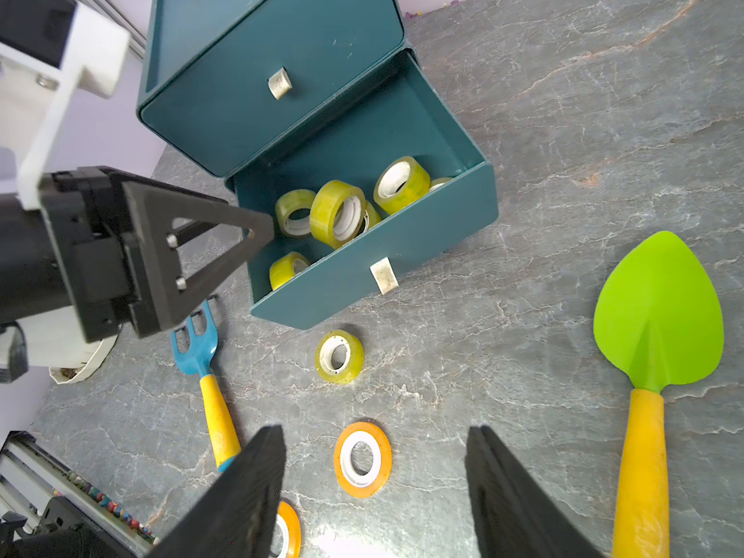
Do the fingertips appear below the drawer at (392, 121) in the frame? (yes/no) yes
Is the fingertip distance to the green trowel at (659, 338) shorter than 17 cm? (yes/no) no
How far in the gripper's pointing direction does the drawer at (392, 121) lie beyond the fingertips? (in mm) 257 mm
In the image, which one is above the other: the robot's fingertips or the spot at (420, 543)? the robot's fingertips
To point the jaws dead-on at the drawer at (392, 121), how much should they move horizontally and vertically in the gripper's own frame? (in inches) 0.7 in right, then 2.5 in up
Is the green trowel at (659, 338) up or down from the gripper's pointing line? down
